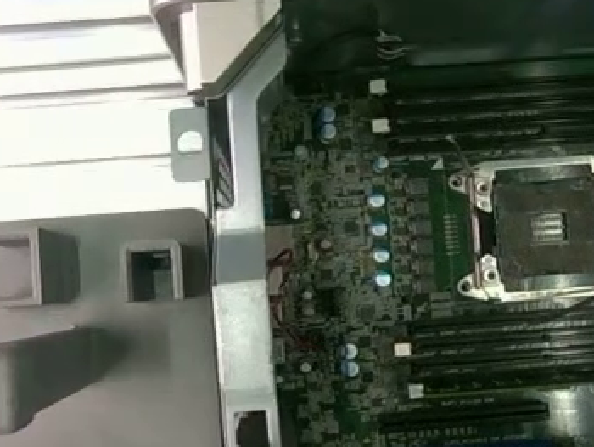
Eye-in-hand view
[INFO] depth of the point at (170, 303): 36.7 cm
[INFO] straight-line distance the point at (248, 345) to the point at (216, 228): 4.2 cm
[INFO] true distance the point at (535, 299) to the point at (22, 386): 25.6 cm
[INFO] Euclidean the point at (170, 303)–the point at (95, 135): 10.4 cm
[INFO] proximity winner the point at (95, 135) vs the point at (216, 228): The point at (216, 228)
